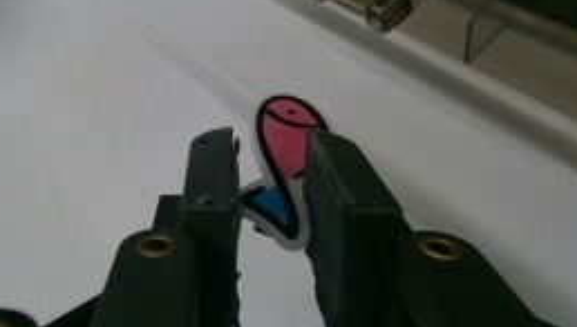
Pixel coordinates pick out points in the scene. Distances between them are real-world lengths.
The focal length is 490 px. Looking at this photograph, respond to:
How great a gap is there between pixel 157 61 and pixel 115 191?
83 mm

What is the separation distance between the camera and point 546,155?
20.0cm

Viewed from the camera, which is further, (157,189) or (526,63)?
(157,189)

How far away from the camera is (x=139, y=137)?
0.24 metres

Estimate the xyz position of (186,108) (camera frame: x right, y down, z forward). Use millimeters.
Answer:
(-53, -28, 247)

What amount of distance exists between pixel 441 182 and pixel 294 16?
12.2 cm

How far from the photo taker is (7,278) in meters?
0.21

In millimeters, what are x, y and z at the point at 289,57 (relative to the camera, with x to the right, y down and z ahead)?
(0, -55, 251)

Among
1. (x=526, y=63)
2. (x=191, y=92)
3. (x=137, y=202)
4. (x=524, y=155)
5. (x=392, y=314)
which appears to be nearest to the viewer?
(x=392, y=314)

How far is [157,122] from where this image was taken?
0.25 meters

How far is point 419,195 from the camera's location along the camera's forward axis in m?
0.20

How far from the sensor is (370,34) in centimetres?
24.9

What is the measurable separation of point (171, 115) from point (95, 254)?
0.08 meters

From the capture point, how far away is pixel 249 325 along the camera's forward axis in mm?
187

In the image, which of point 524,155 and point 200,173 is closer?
point 200,173

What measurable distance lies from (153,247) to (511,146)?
174 mm

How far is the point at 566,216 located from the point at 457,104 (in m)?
0.06

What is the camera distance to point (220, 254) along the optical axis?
0.07 meters

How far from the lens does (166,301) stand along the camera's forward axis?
0.188ft

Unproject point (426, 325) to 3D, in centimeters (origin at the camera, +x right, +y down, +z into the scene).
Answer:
(1.6, 1.9, 6.2)

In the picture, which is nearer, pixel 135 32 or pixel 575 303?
pixel 575 303

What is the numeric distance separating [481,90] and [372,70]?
0.05 metres

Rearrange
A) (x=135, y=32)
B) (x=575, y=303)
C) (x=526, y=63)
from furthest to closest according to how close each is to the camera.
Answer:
(x=135, y=32) > (x=575, y=303) > (x=526, y=63)
